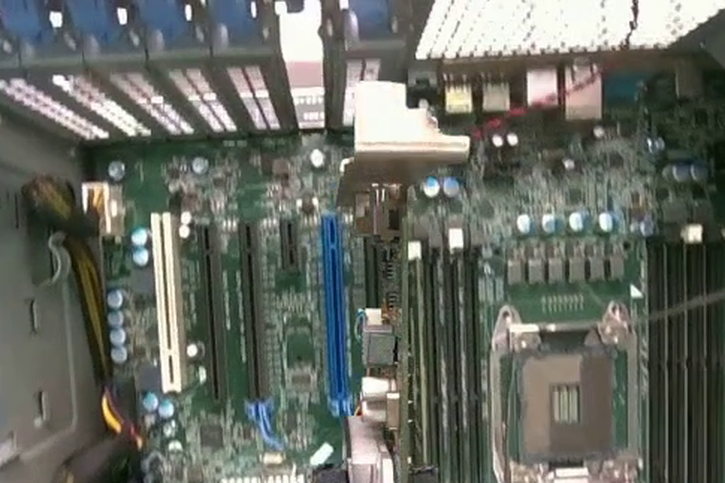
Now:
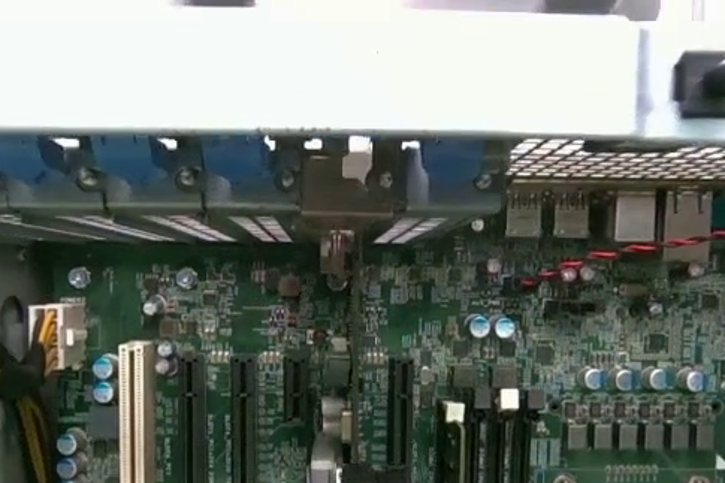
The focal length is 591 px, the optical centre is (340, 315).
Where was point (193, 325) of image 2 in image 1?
[207, 203]
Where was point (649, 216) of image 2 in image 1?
[553, 85]
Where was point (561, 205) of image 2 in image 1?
[486, 84]
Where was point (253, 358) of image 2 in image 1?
[255, 223]
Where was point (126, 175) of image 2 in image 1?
[160, 27]
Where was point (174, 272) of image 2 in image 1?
[189, 162]
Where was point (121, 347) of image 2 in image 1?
[153, 216]
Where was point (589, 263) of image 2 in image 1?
[513, 128]
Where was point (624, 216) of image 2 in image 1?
[533, 85]
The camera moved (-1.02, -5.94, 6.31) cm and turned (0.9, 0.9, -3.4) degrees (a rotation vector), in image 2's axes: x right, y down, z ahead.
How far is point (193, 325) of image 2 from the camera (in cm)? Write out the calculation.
In image 1: (207, 203)
Lens distortion: small
With the camera's turn undone = (207, 203) rotated by (-0.9, -0.9, 3.4) degrees = (204, 204)
Disparity in y = 204 − 325 = -121 px
Pixels from centre = 204 − 315 = -111 px
Depth = (focal length × move down − pixels from centre × move ahead) / disparity = (591 × (-5.94) − (-111) × 6.31) / (-121) = (-3510.54 − (-700.41)) / (-121) = -2810.13 / (-121) = 23.2 cm
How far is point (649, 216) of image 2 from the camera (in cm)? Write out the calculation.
In image 1: (553, 85)
Lens distortion: small
With the camera's turn undone = (553, 85) rotated by (-0.9, -0.9, 3.4) degrees = (554, 109)
Disparity in y = 109 − 216 = -107 px
Pixels from centre = 109 − 315 = -206 px
Depth = (focal length × move down − pixels from centre × move ahead) / disparity = (591 × (-5.94) − (-206) × 6.31) / (-107) = (-3510.54 − (-1299.86)) / (-107) = -2210.68 / (-107) = 20.7 cm
